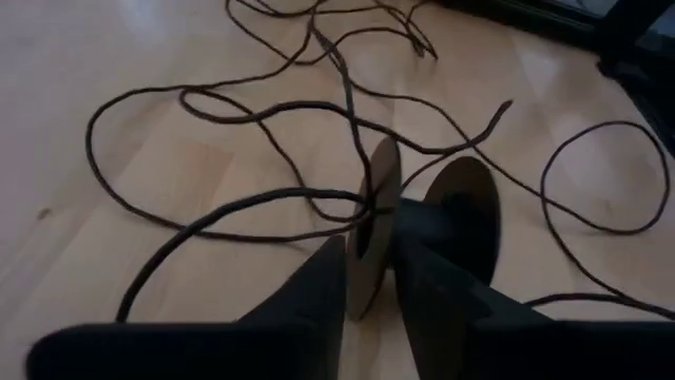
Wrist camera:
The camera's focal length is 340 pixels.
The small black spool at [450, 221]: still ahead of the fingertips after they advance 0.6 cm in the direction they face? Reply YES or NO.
YES
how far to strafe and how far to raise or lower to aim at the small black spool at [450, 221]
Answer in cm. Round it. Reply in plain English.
Needs 3 cm to the right and 0 cm up to point at the small black spool at [450, 221].
